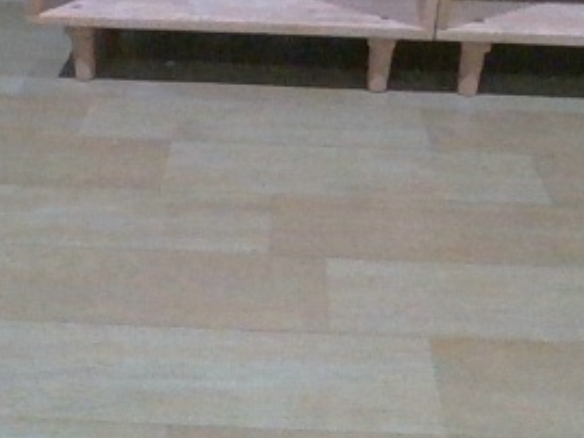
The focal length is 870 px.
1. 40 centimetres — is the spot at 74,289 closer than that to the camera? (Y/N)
N
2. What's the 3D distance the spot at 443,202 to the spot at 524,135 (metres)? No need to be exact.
~0.23 metres
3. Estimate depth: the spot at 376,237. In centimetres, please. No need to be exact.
~101 centimetres
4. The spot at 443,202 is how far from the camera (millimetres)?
~1072 millimetres
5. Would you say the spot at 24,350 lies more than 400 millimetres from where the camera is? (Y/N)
Y
